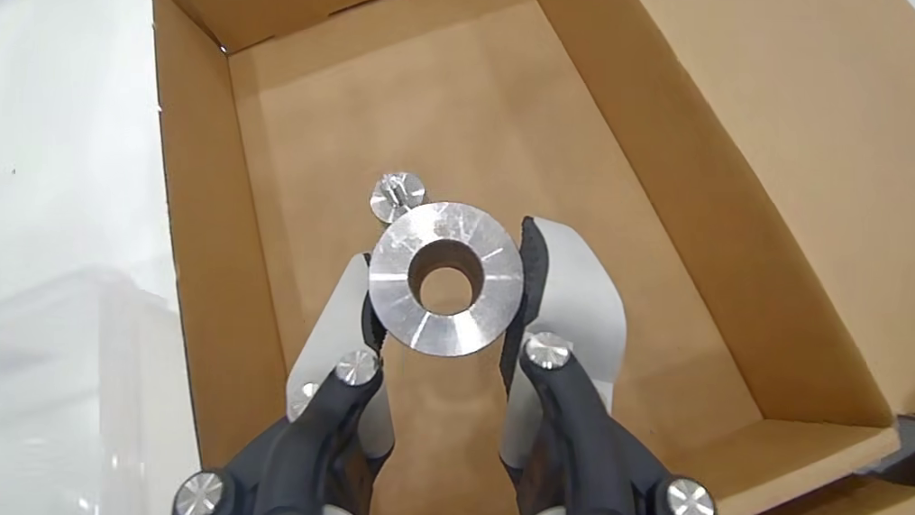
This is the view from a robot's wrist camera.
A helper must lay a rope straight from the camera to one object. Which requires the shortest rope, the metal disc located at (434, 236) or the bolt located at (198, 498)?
the bolt
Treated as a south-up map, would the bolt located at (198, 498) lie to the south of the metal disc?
no
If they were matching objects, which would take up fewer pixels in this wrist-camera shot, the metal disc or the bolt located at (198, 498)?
the metal disc
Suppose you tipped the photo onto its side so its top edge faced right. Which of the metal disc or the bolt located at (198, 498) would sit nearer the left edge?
the bolt
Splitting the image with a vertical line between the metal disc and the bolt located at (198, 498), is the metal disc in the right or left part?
right
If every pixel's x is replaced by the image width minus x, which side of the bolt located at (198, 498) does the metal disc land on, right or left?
left
